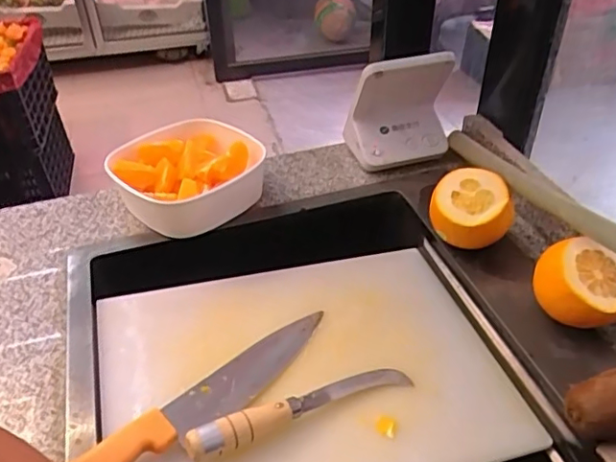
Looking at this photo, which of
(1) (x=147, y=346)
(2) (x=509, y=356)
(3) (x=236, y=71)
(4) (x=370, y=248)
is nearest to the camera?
(2) (x=509, y=356)

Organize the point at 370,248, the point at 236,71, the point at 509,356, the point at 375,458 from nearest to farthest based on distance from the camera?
the point at 375,458 → the point at 509,356 → the point at 370,248 → the point at 236,71

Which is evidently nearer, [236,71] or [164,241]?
[164,241]

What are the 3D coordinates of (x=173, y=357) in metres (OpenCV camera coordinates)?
(-0.137, 0.129, 0.583)

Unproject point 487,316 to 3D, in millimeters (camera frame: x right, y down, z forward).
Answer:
(173, 82, 549)

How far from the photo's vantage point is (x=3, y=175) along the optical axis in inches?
70.04

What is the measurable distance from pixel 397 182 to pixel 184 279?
0.932 ft

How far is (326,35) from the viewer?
272.5 cm

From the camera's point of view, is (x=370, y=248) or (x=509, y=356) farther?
(x=370, y=248)

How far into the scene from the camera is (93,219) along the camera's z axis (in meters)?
0.67

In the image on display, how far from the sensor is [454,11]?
2.67 meters

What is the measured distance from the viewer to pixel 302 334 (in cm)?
56.4

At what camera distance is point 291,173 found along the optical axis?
0.74m

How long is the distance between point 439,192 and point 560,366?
0.20 metres

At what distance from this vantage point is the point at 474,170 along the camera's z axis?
58.2cm

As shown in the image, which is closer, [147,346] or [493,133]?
[147,346]

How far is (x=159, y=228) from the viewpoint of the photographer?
0.65 meters

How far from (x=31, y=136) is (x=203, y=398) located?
150.8 cm

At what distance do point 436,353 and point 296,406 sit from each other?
0.16 metres

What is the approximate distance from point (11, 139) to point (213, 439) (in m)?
1.59

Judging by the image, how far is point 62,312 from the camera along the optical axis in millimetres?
558

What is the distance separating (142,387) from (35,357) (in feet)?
0.35

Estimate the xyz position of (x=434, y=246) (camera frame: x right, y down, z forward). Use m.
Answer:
(0.138, 0.017, 0.624)
